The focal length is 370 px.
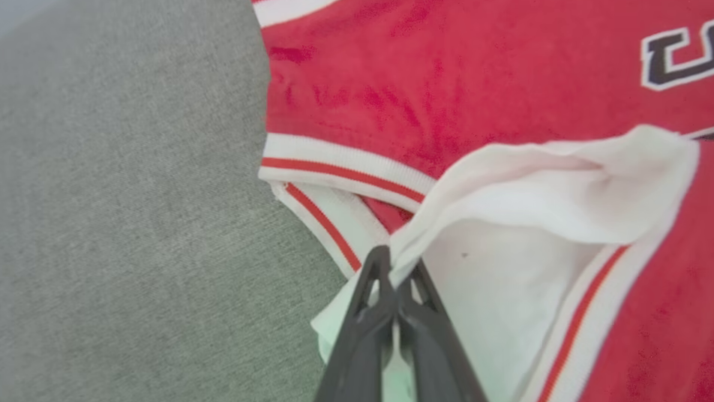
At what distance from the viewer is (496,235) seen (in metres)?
0.129

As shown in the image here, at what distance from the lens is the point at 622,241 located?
0.119 metres

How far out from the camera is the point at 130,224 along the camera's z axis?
179 millimetres

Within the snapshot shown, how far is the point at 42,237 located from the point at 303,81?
14.9 cm

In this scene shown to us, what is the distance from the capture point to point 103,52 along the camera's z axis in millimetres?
210

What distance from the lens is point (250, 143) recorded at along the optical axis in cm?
17.5

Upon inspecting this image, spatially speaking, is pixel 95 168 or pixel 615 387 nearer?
pixel 615 387

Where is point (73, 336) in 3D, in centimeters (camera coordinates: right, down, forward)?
(-12.5, 6.0, 17.3)

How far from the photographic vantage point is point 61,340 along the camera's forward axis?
0.569 feet

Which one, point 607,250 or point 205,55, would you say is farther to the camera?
point 205,55

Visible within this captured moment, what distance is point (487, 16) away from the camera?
0.493ft

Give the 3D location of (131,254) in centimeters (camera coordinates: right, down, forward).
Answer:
(-10.0, 2.4, 17.5)

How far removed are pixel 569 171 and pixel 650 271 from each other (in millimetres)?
45

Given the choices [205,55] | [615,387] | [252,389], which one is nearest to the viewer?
[615,387]

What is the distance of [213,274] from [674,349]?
17.9 centimetres

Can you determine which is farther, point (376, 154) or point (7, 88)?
point (7, 88)

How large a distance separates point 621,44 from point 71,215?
260mm

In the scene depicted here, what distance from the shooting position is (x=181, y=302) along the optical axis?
0.165 metres

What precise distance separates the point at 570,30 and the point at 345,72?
3.79 inches

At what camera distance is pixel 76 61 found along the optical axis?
21.3 cm

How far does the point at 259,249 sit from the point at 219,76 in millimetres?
89

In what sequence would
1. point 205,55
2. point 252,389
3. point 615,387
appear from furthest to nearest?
point 205,55 → point 252,389 → point 615,387

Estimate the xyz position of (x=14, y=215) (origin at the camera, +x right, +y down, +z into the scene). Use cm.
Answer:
(-17.1, 0.7, 19.6)
